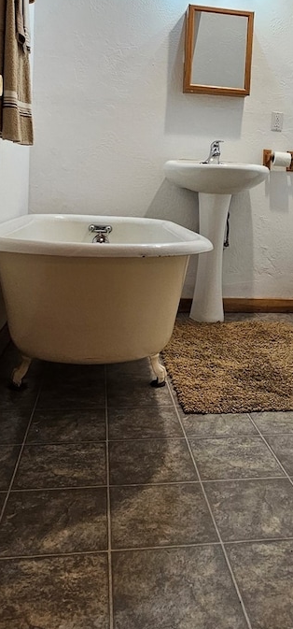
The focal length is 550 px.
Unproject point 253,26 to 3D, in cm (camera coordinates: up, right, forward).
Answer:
(156, 57, 271)

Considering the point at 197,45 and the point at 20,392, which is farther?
the point at 197,45

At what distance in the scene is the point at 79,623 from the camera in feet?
3.13

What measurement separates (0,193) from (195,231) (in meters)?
1.21

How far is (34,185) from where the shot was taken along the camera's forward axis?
9.21 ft

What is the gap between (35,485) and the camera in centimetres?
134

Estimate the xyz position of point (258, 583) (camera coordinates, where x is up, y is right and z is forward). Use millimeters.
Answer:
(-449, 197, 1027)

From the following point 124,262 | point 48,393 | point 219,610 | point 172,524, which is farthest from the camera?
point 48,393

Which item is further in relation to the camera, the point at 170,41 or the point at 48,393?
the point at 170,41

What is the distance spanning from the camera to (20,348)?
1769 mm

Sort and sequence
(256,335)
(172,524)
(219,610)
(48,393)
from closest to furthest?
(219,610) < (172,524) < (48,393) < (256,335)

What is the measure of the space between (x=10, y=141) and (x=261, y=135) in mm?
1456

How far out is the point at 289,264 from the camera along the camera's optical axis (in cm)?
304

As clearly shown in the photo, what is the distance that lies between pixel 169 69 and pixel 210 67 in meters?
0.22

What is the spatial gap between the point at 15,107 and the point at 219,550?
140cm

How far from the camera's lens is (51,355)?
1720 mm

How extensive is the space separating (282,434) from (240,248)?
5.12ft

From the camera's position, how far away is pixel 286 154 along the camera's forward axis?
283 centimetres

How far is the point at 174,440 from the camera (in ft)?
5.11

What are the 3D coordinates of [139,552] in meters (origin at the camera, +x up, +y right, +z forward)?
(-0.42, -0.01, 1.11)

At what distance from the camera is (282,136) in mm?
2885

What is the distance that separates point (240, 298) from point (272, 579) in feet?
6.90

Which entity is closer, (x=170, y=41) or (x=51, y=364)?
(x=51, y=364)
